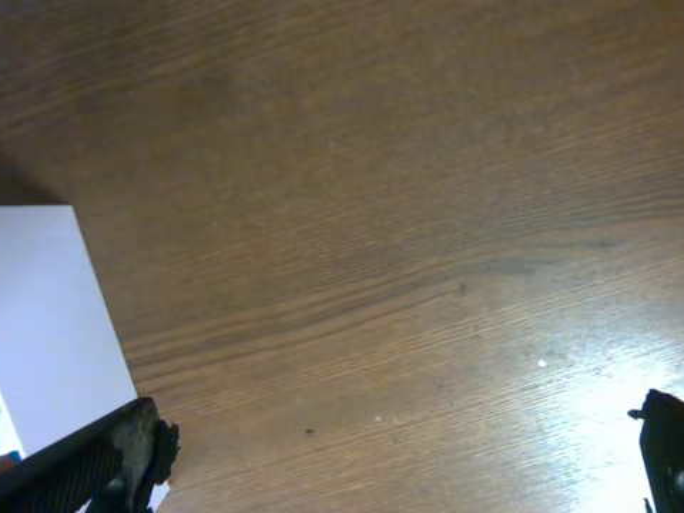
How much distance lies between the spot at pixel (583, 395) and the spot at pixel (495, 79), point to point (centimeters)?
20.5cm.
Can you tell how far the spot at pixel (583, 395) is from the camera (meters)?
0.283m.
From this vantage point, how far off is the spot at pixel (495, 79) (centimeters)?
26.5cm.
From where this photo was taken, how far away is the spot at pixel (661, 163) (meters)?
0.263m.
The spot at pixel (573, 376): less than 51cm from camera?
Yes.
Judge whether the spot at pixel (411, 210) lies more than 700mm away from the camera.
No.
